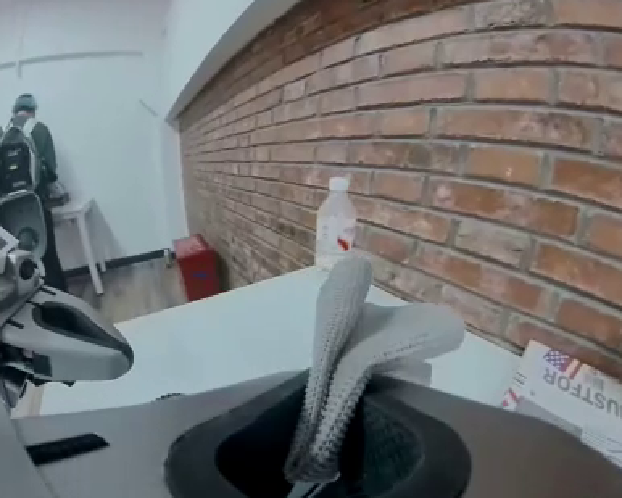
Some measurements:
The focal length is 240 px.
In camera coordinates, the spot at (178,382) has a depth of 10.6 inches.
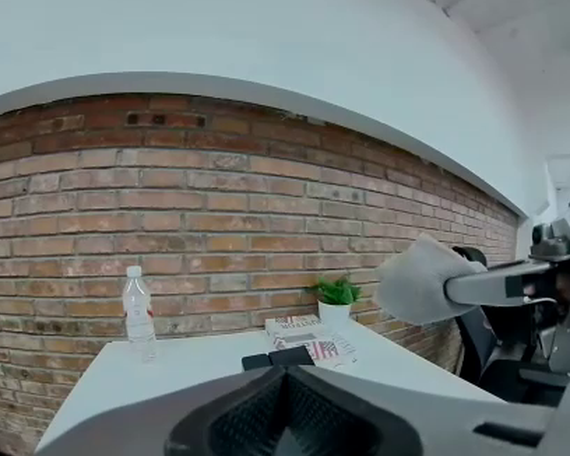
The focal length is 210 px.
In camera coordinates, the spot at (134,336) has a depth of 14.4 inches.
